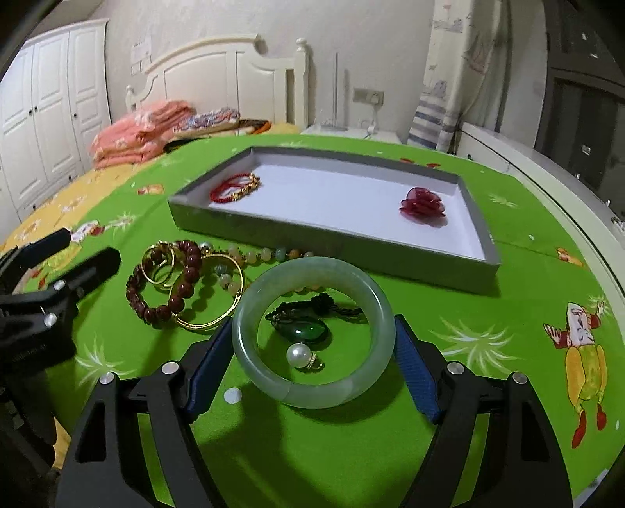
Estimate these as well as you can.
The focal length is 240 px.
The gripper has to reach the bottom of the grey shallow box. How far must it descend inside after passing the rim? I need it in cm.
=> 3.0
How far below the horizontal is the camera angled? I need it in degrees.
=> 42
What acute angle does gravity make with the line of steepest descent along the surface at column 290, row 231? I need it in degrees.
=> 1
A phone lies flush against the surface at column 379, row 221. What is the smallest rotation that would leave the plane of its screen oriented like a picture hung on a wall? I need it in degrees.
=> 89
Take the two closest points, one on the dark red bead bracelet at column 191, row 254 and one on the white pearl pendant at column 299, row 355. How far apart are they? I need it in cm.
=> 7.4
